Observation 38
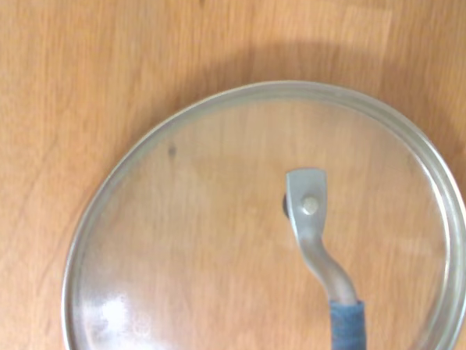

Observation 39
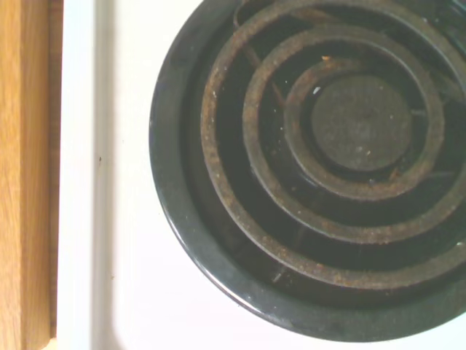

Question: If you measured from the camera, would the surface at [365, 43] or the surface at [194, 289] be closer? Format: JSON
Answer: {"estimate": "surface at [365, 43]"}

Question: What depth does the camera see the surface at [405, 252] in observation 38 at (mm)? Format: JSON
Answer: {"estimate_mm": 237}

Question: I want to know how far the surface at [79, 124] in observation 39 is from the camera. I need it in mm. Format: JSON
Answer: {"estimate_mm": 220}

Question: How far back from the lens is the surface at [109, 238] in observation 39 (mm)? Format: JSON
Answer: {"estimate_mm": 220}

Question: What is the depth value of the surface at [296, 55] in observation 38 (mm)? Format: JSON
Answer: {"estimate_mm": 202}

